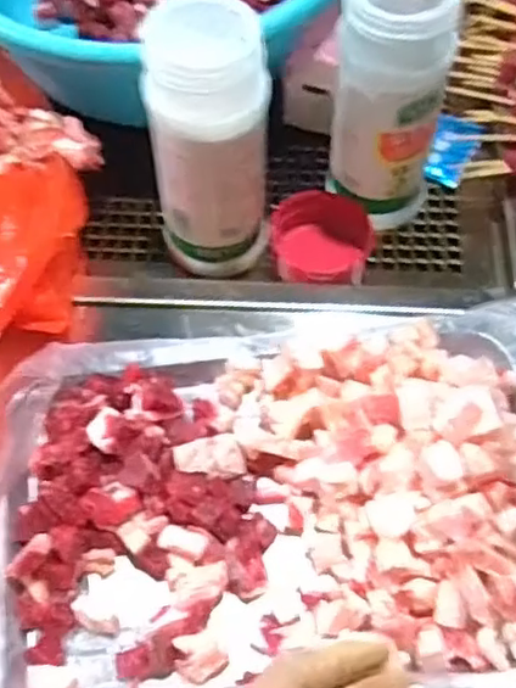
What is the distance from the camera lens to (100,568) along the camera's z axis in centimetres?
38.2

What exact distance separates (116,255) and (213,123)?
148 millimetres

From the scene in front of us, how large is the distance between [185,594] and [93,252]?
24.9cm

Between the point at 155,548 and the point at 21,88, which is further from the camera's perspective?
the point at 21,88

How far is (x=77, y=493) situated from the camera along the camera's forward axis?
0.375 metres

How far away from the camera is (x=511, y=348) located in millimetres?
434

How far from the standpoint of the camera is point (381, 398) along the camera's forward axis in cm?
37.9

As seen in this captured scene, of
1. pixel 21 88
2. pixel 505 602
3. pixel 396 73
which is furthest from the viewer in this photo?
pixel 21 88

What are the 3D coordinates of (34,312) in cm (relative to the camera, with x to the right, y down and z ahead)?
(-12.6, -1.8, 43.3)

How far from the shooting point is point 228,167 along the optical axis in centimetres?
42.5

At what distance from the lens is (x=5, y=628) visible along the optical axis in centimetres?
35.8

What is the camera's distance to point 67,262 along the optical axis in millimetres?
462

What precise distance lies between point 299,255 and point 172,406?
162 millimetres

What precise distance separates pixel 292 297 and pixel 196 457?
13.5 centimetres

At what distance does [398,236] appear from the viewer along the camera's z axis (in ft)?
1.707

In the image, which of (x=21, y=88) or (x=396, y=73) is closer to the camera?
(x=396, y=73)

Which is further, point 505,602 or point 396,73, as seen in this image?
point 396,73

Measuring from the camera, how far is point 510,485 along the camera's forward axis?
0.354 metres

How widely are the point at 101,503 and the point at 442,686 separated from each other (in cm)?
18.4

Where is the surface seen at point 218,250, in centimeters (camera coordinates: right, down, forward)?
(-2.5, -5.8, 47.9)

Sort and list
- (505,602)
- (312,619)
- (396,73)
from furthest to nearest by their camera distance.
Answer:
(396,73), (312,619), (505,602)

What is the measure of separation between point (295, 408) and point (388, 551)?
92mm

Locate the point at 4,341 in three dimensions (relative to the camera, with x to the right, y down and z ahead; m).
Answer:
(-0.168, -0.001, 0.504)
